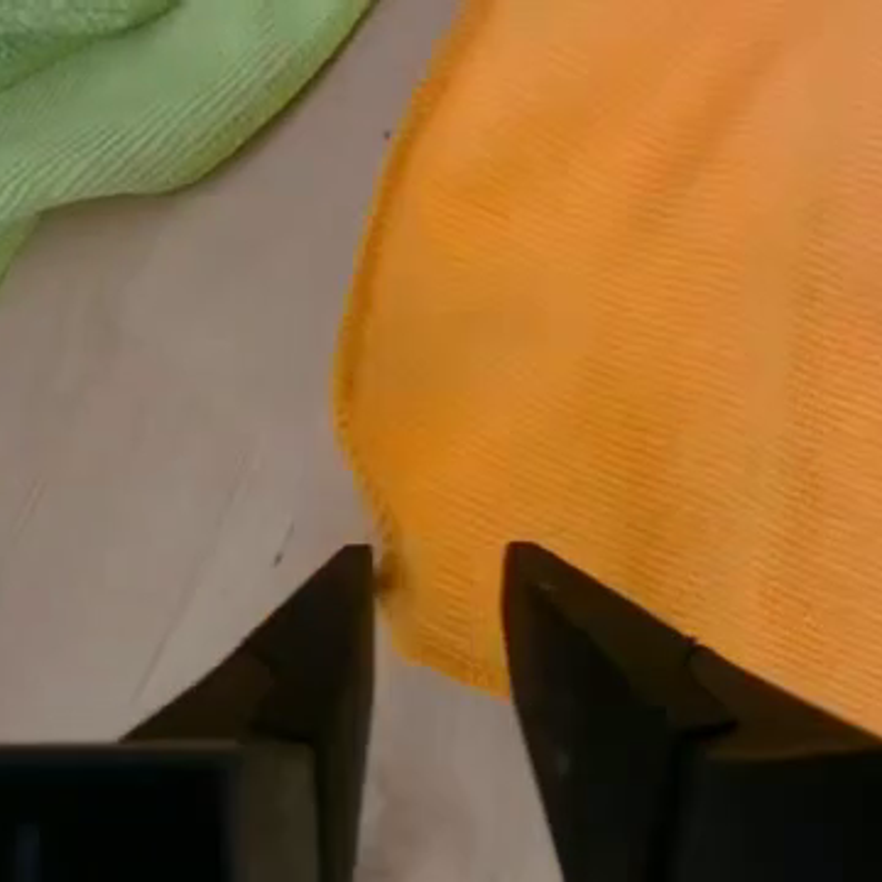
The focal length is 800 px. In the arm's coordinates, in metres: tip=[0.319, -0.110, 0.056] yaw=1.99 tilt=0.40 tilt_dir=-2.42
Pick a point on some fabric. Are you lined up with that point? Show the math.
Fabric: pixel (736, 366)
Where the gripper would land: (443, 548)
Error right in the picture: about 0.058 m
Error up in the picture: about 0.037 m
Picture right, in the arm's axes = (cos(yaw), sin(yaw)) = (cos(1.99), sin(1.99)) = (-0.407, 0.913)
Picture up, in the arm's axes = (-sin(yaw), cos(yaw)) = (-0.913, -0.407)
Move = error right * picture right + error up * picture up = 0.058 * (-0.407, 0.913) + 0.037 * (-0.913, -0.407) = (-0.057, 0.038) m
Target = tip + move = (0.319, -0.110) + (-0.057, 0.038) = (0.262, -0.072) m
Distance to move = sqrt((-0.057)^2 + 0.038^2) = 0.069 m
Lined up (within 0.02 m)? 0.069 >= 0.02, so no
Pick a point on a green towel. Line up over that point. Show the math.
Green towel: pixel (1, 109)
Where the gripper would land: (443, 548)
Error right in the picture: about -0.098 m
Error up in the picture: about 0.099 m
Picture right, in the arm's axes = (cos(yaw), sin(yaw)) = (cos(1.99), sin(1.99)) = (-0.407, 0.913)
Picture up, in the arm's axes = (-sin(yaw), cos(yaw)) = (-0.913, -0.407)
Move = error right * picture right + error up * picture up = -0.098 * (-0.407, 0.913) + 0.099 * (-0.913, -0.407) = (-0.051, -0.130) m
Target = tip + move = (0.319, -0.110) + (-0.051, -0.130) = (0.268, -0.240) m
Distance to move = sqrt((-0.051)^2 + (-0.130)^2) = 0.140 m
Lined up to begin with (within 0.02 m)? 0.140 >= 0.02, so no
